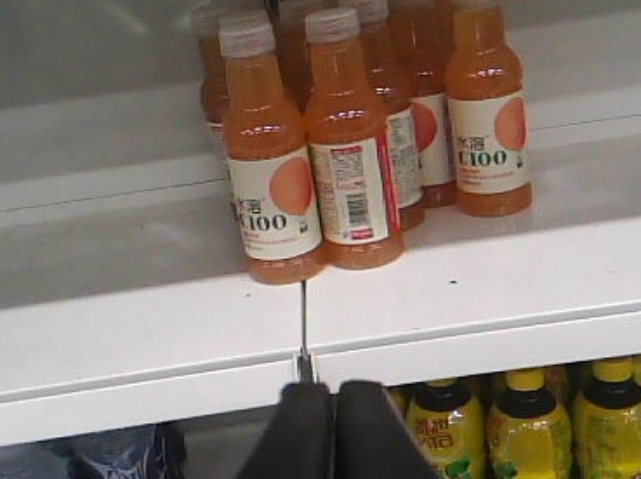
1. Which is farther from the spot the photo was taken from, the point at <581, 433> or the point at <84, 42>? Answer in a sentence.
Looking at the point at <581, 433> and the point at <84, 42>, the one further back is the point at <84, 42>.
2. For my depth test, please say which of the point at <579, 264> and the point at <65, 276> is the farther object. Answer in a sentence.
In this photo, of the point at <579, 264> and the point at <65, 276>, the more distant one is the point at <65, 276>.
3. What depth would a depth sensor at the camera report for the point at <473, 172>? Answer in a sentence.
Looking through the camera, the point at <473, 172> is about 0.725 m away.
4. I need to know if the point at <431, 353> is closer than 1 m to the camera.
Yep.
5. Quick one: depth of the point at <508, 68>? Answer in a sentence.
Measured from the camera, the point at <508, 68> is 0.694 m away.
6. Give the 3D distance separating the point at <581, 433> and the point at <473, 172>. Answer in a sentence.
The real-world distance between the point at <581, 433> and the point at <473, 172> is approximately 0.229 m.
